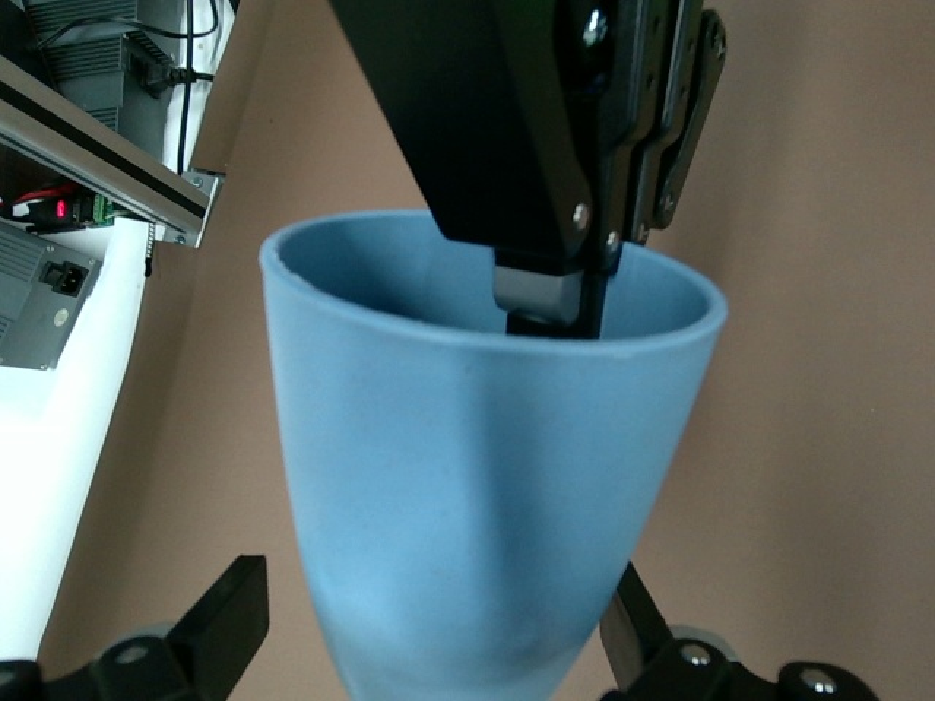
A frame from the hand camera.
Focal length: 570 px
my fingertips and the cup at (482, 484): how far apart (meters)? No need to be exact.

0.08

